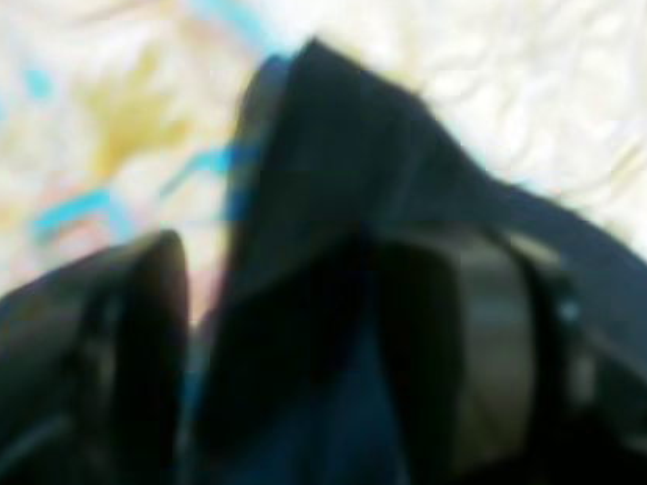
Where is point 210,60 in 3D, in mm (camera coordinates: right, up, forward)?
(-16, 25, 122)

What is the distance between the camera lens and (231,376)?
4.40 inches

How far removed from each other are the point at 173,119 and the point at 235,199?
0.014 meters

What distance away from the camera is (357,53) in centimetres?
13.3

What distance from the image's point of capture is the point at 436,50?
14.1 centimetres

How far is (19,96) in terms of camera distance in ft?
0.359

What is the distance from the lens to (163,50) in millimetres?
119

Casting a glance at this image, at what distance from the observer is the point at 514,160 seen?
14.5 cm

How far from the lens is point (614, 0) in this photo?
6.30 inches

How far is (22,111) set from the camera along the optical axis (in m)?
0.109

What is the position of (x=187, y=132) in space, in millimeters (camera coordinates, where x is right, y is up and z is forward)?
(-19, 15, 119)

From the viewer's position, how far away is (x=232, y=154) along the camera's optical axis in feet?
0.395

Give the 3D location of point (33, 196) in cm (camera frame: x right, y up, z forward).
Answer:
(-3.6, 0.5, 10.8)
